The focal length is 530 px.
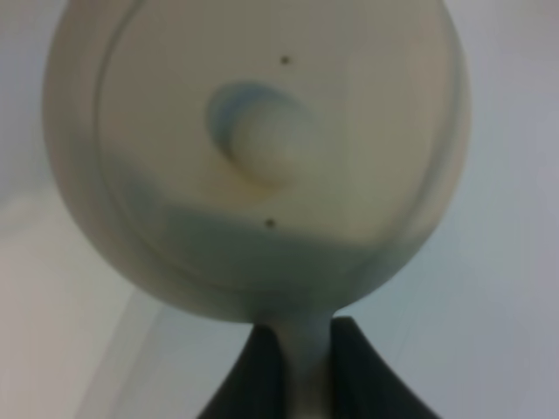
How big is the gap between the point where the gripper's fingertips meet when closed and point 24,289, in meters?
0.18

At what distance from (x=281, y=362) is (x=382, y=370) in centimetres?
2.0

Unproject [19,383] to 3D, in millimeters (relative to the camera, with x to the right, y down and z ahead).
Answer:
(-130, 86, 267)

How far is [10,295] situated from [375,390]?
209 millimetres

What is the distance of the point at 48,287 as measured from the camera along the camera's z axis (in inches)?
10.00

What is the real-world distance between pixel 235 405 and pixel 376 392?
0.02m

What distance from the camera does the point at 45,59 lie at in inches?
7.14

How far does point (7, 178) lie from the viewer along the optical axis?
0.658ft

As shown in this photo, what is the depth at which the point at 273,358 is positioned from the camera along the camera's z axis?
0.321 feet

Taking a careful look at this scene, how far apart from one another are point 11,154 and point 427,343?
8.66 inches

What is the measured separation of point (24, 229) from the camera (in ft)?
0.74

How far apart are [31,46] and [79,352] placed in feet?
0.52

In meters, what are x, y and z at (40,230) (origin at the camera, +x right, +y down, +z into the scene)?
(-0.105, 0.009, 0.235)

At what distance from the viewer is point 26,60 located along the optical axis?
17.8 centimetres

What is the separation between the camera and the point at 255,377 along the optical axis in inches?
3.60

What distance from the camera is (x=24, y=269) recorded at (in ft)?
0.79

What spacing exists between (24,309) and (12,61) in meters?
0.13

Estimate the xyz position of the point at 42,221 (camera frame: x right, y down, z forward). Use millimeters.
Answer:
(-104, 5, 233)

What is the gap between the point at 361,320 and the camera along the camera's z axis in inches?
10.98
